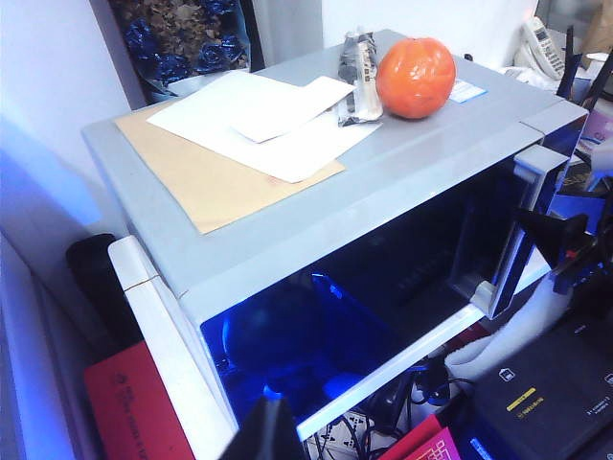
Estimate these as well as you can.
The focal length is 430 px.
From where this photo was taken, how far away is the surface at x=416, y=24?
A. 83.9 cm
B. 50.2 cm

A

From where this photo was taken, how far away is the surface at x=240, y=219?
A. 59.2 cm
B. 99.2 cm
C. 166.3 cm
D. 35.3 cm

D

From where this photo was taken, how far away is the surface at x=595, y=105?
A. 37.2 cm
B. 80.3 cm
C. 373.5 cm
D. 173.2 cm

B

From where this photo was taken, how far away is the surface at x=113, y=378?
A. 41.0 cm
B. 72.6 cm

B

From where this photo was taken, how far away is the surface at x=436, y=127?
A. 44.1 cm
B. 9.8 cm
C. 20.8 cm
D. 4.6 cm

A

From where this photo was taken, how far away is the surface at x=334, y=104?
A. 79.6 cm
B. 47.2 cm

B

